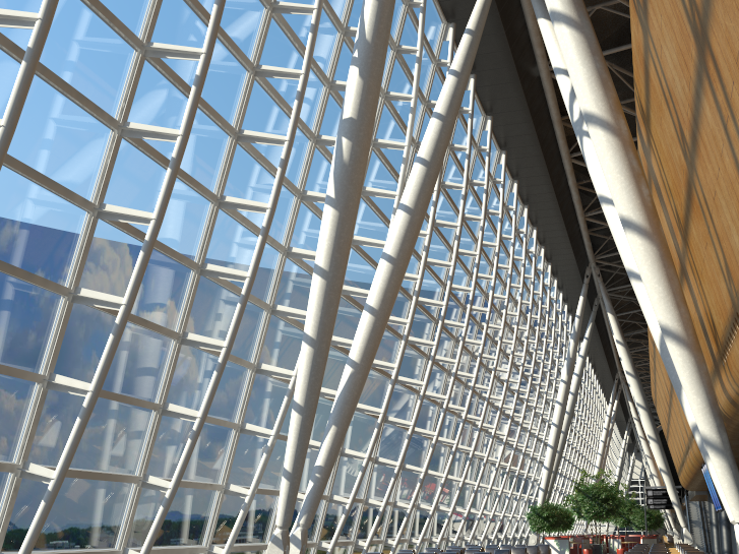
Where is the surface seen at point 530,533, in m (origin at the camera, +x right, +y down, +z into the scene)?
(10.00, 15.96, 54.46)

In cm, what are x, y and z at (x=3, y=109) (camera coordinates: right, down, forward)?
(-396, -180, 1009)

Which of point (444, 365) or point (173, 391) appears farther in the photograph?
point (444, 365)

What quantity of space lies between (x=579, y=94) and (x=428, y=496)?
1901cm

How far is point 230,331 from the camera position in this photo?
13611 millimetres

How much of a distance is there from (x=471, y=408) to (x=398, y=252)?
17.1 meters

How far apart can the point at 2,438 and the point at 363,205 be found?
35.8 feet

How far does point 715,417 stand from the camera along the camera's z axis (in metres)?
12.8

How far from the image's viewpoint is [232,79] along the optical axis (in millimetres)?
14325

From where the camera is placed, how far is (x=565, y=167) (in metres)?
33.3

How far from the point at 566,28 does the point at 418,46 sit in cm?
683

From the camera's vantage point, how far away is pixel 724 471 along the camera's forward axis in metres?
12.8

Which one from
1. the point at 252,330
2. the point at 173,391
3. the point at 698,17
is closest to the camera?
the point at 698,17

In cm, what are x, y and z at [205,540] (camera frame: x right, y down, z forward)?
(-290, 467, 1574)

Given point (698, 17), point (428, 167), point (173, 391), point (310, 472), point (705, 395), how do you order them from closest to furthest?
point (698, 17) < point (705, 395) < point (173, 391) < point (428, 167) < point (310, 472)

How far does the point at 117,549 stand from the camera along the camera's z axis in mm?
13240

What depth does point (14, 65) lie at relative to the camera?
10.2 metres

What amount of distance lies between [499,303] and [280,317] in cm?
1897

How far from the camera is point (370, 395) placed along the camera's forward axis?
74.3ft

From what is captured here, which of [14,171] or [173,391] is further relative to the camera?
[173,391]

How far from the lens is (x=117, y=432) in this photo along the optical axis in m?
12.9

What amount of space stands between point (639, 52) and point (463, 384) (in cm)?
2124

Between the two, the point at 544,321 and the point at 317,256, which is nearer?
the point at 317,256
